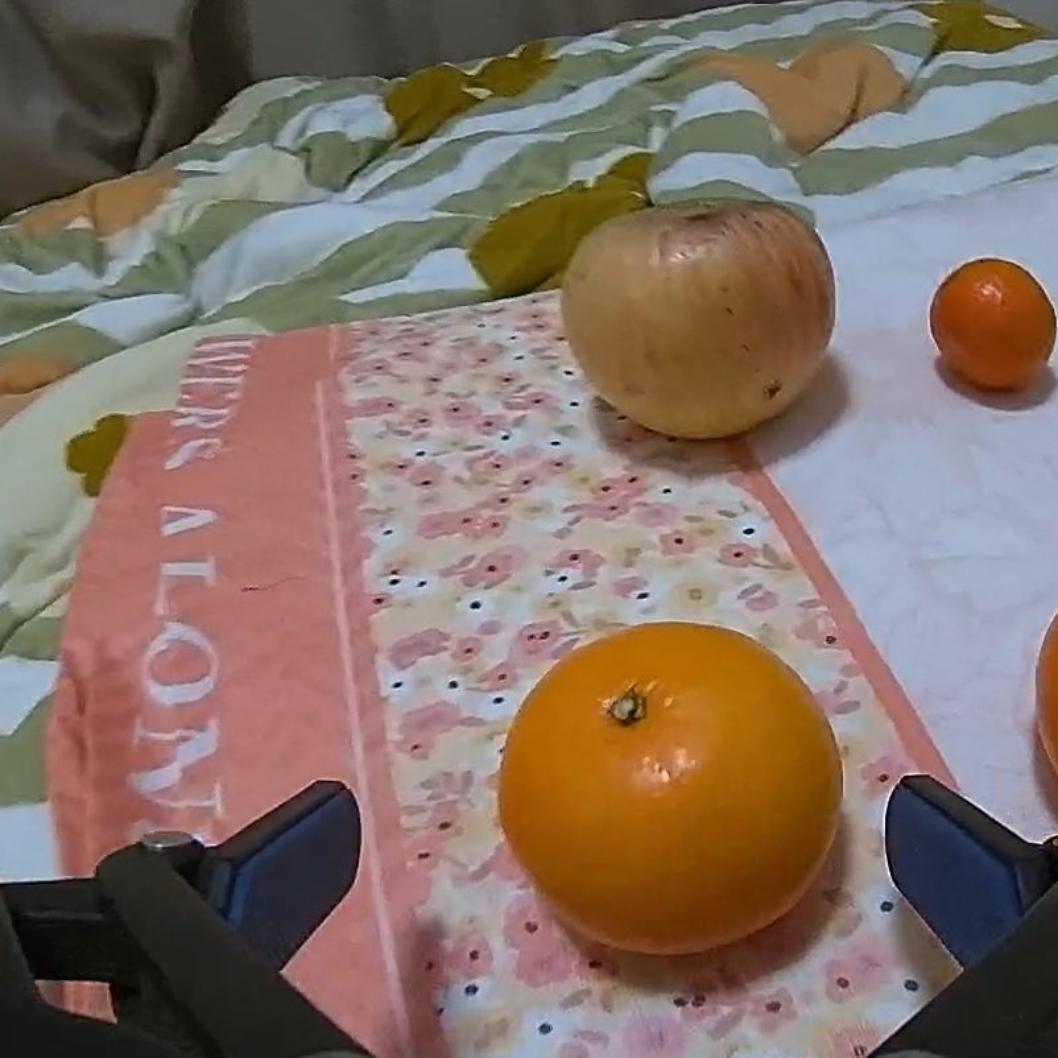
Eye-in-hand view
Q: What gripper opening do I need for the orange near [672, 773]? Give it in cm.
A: 5.7 centimeters
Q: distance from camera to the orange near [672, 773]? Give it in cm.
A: 14.9 centimeters
